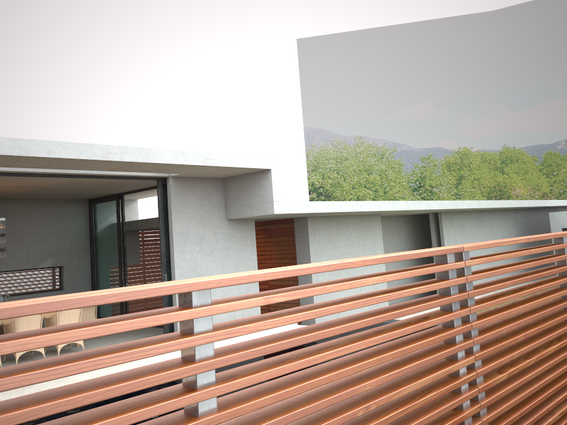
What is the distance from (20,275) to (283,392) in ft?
45.1

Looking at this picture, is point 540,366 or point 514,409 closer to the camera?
point 514,409

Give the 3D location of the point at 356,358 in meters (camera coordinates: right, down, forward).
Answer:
(0.32, 0.64, 2.57)

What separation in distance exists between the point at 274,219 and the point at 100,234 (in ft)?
15.0

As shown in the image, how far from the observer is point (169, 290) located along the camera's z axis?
179cm

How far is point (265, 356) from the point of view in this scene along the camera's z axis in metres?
9.32

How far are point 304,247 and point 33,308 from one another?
13.3m

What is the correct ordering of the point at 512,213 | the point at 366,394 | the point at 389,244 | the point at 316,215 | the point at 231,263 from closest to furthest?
the point at 366,394 → the point at 231,263 → the point at 316,215 → the point at 389,244 → the point at 512,213

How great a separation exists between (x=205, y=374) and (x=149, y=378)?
0.24m

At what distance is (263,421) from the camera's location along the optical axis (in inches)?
81.2

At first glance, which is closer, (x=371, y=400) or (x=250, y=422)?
(x=250, y=422)

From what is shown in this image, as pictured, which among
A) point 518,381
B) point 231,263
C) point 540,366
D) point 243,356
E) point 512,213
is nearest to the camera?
point 243,356

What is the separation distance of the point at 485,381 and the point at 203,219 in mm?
9342

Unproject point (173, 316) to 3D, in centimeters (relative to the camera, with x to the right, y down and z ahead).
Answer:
(-34, 32, 179)

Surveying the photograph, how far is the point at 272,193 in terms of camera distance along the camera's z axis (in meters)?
11.6

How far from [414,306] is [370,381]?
499 millimetres

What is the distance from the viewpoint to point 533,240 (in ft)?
13.1

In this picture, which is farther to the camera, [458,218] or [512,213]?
[512,213]

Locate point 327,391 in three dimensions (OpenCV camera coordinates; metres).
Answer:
(0.18, 0.73, 2.39)

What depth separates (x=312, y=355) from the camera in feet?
7.44

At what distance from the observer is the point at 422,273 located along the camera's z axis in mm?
2890

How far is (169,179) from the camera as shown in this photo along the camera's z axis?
11655 millimetres

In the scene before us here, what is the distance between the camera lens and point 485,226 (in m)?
22.2
